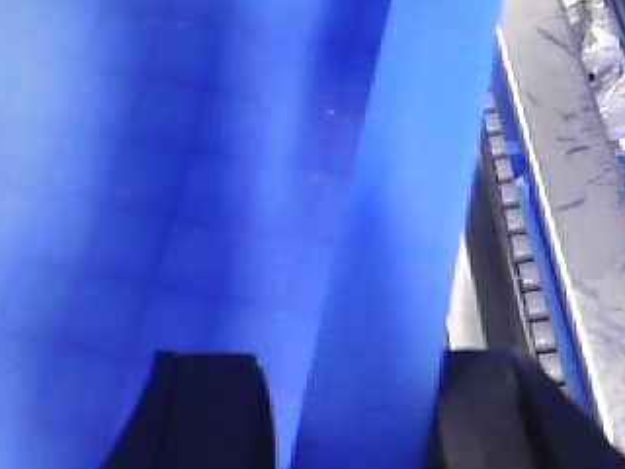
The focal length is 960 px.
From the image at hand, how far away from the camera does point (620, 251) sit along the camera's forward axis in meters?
0.409

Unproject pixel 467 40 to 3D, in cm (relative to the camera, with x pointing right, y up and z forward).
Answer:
(2.1, 2.6, 12.6)

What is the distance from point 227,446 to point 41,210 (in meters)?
0.203

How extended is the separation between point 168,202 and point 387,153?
174 mm

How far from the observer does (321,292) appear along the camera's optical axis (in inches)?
11.72

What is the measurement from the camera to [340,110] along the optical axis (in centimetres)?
31.5

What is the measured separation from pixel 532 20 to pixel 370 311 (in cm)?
42.1

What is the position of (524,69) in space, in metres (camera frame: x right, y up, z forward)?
(0.106, 0.082, 0.475)

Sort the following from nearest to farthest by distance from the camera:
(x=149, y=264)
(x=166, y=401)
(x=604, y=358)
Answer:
(x=166, y=401)
(x=149, y=264)
(x=604, y=358)

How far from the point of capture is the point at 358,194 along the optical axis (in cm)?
11.6

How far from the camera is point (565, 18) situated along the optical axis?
502 millimetres

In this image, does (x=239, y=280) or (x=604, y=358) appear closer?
(x=239, y=280)

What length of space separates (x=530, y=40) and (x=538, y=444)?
0.424 meters

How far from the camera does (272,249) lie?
28.7 cm

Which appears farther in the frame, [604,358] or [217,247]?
[604,358]

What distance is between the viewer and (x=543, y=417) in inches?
3.74

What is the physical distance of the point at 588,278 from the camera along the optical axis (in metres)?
0.401

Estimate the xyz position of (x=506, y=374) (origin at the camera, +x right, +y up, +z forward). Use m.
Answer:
(0.021, -0.015, 0.104)

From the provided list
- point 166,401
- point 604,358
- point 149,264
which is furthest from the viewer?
point 604,358

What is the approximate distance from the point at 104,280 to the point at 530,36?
0.302 m

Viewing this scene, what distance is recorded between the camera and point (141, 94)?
29.0 cm

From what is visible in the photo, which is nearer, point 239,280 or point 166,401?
point 166,401

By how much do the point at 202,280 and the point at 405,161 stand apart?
169 mm
